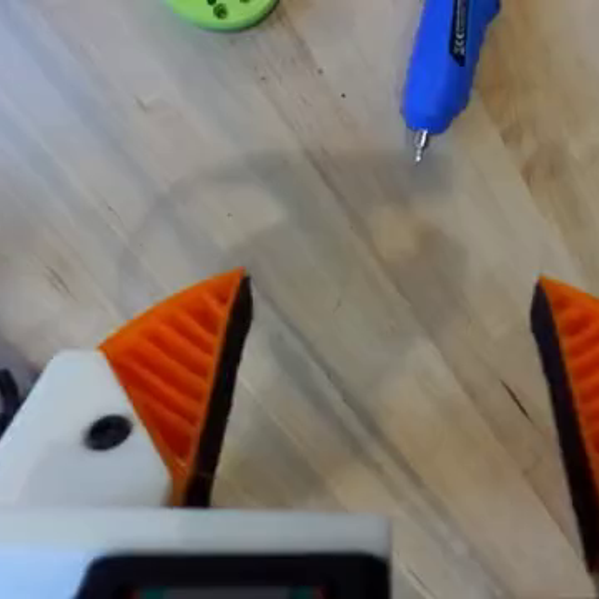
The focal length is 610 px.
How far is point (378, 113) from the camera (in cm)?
45.8
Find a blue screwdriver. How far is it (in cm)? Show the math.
Position in the image: (430, 85)
Edges: (410, 68), (471, 85)
Span in pixels = sqrt((471 - 410)**2 + (85 - 68)**2) = 63 px
Actual span ~ 4.4 cm
Depth = focal length * actual span / span in pixels = 610 * 4.4 / 63 = 42.6 cm
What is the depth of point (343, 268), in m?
0.482
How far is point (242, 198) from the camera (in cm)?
45.2
